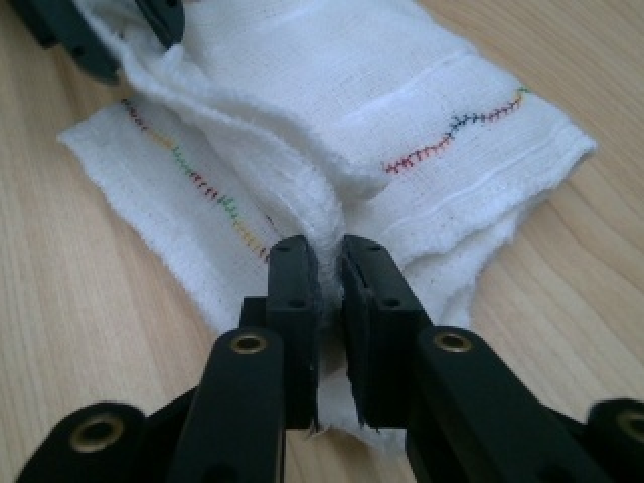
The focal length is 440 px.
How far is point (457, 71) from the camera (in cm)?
14.9
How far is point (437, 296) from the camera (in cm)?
11.5
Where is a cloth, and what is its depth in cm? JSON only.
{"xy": [327, 123], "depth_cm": 13.6}
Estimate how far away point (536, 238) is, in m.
0.15
